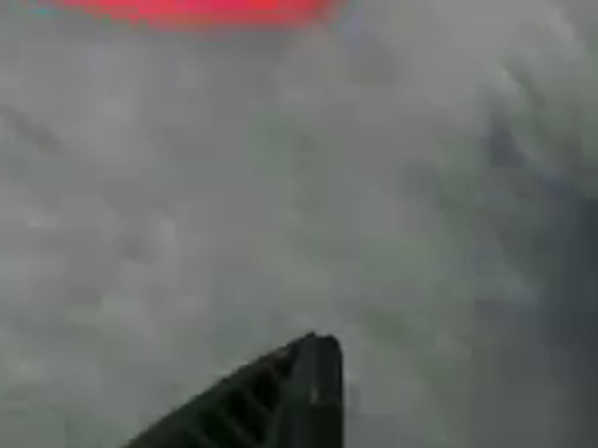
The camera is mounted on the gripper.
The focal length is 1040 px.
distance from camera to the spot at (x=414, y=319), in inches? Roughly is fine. 10 inches
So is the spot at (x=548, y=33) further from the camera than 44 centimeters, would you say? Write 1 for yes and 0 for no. 0
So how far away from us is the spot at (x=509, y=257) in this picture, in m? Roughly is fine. 0.25 meters
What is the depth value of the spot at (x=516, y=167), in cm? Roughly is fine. 25 centimeters
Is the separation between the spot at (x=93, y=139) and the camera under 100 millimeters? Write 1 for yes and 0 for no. 0
